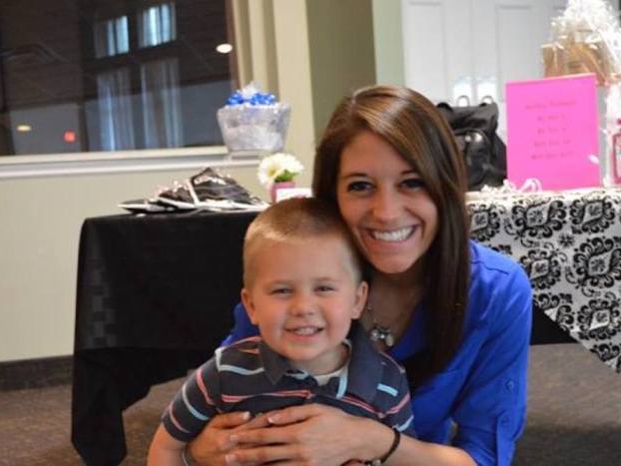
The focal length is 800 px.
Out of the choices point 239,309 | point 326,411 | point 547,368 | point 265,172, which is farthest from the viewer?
point 547,368

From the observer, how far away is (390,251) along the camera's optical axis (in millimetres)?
1082

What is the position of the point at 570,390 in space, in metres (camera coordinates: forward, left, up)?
(2.92, -0.95, -0.57)

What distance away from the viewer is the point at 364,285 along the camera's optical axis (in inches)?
43.2

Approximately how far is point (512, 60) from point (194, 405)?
3884 mm

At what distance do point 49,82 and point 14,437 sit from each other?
1.95 metres

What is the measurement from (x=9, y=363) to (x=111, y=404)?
1.94m

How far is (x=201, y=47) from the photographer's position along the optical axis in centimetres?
415

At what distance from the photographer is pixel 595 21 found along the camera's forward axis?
1.76 metres

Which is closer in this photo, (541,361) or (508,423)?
(508,423)

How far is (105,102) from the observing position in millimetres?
4038

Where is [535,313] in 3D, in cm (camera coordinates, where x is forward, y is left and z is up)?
(151, -42, -15)

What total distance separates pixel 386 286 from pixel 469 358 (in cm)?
17

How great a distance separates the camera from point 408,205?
3.51 ft

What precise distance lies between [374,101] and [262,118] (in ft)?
4.32

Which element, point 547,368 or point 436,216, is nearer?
point 436,216

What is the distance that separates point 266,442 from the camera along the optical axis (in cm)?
107

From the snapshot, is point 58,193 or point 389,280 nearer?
point 389,280

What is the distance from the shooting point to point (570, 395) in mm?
2850

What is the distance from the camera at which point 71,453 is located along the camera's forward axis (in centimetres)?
246

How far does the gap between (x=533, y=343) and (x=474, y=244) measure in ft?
1.25

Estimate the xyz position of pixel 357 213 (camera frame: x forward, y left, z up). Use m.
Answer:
(1.09, -0.06, 0.03)

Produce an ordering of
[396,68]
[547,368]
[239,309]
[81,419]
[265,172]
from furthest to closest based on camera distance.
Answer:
[396,68]
[547,368]
[265,172]
[81,419]
[239,309]
